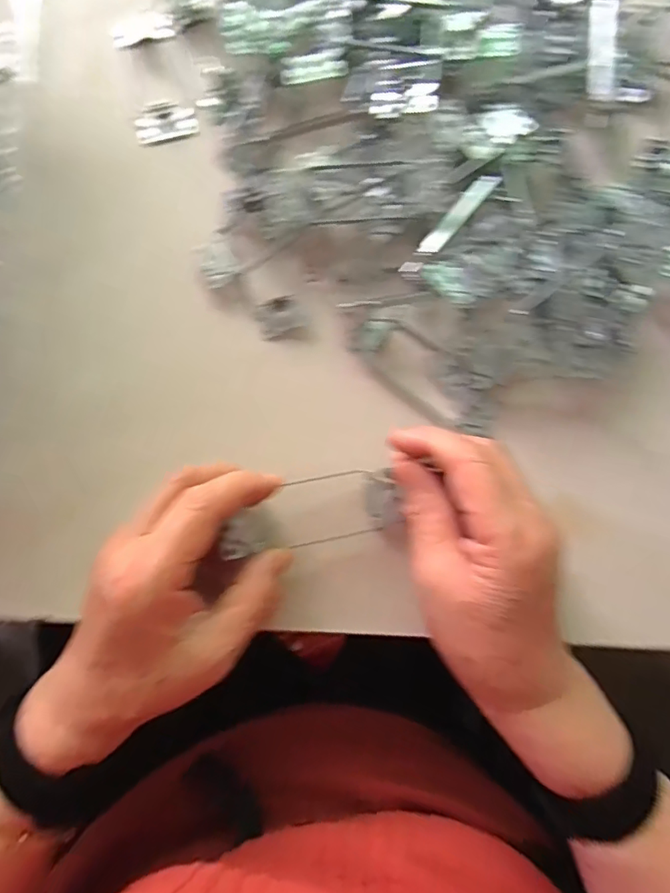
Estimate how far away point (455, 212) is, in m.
0.32
